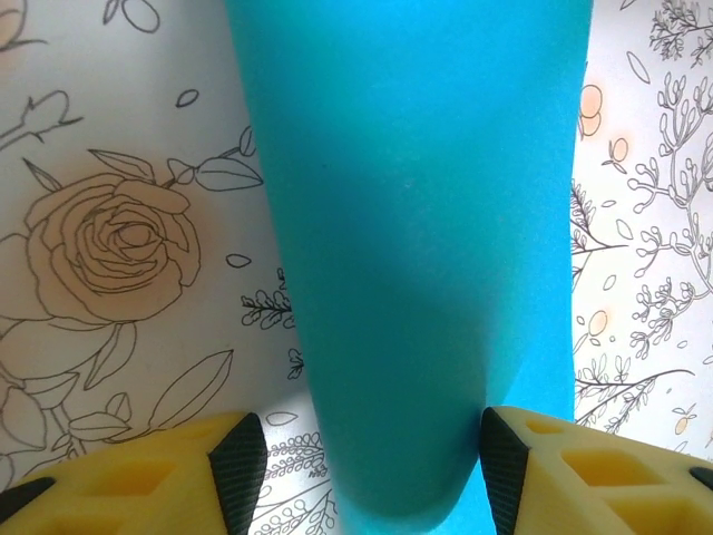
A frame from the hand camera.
[INFO] hand move to the paper at pixel (123,95): Left by 2 in, up by 3 in, forward by 0 in.
